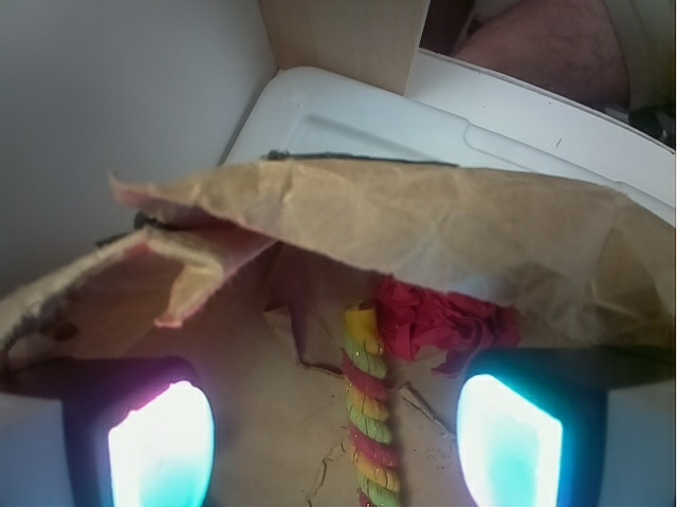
Which is the closer of the two, the point at (362, 329) or the point at (435, 143)? -> The point at (362, 329)
What's the camera's distance to the point at (376, 295), in centimeters? -> 15.9 cm
Checking: how far is the point at (332, 486) from my camera right now, in centimeters? -> 15.7 cm
